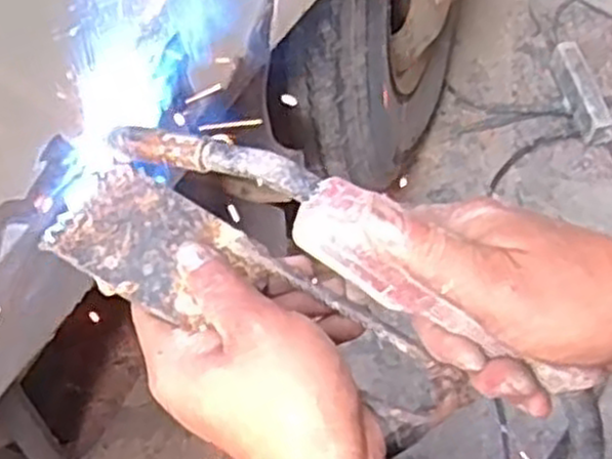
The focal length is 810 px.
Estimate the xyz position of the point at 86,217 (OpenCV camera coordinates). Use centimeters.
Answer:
(-11.2, -0.6, 41.2)

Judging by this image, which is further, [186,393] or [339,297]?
[339,297]

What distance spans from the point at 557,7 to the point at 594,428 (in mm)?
1184

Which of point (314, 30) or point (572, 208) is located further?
point (572, 208)

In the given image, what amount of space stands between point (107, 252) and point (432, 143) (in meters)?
0.916

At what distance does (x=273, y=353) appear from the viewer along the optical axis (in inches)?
13.86

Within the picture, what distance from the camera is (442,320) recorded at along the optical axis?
0.392m

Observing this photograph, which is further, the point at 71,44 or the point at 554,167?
the point at 554,167

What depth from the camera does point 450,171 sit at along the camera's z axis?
1221 mm

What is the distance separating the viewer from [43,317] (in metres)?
0.436

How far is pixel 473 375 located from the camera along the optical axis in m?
0.392

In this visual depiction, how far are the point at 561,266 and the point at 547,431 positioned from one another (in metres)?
0.695

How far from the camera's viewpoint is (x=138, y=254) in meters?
0.411

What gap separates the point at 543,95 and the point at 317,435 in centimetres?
108.5

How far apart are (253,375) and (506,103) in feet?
3.450

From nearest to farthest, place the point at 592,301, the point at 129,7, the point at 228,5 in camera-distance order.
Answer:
the point at 592,301 < the point at 129,7 < the point at 228,5

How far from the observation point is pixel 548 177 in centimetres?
121.9

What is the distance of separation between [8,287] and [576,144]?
1.028 metres

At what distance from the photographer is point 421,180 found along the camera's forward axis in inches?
47.48

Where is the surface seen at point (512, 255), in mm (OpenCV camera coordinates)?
(87, 11, 345)

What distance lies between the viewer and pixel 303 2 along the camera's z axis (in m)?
0.598

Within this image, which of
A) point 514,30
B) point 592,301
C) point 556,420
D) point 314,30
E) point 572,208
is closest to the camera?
point 592,301

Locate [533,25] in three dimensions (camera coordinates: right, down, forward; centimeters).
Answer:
(39.6, -35.6, 142.0)
